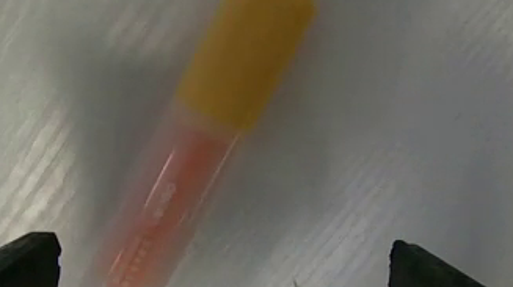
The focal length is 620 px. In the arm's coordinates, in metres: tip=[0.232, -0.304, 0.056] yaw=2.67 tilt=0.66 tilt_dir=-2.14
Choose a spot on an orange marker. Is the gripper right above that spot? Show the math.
Orange marker: at (200, 152)
Where the gripper would land: (216, 208)
Offset right in the image ≈ -0.005 m
Offset up in the image ≈ 0.019 m
Image right, in the arm's axes = (cos(yaw), sin(yaw)) = (cos(2.67), sin(2.67)) = (-0.891, 0.454)
Image up, in the arm's axes = (-sin(yaw), cos(yaw)) = (-0.454, -0.891)
Move = offset right * image right + offset up * image up = -0.005 * (-0.891, 0.454) + 0.019 * (-0.454, -0.891) = (-0.004, -0.019) m
Goal = tip + move = (0.232, -0.304) + (-0.004, -0.019) = (0.228, -0.323) m
Length of the move = sqrt((-0.004)^2 + (-0.019)^2) = 0.019 m
Lined up (within 0.02 m)? 0.019 < 0.02, so yes
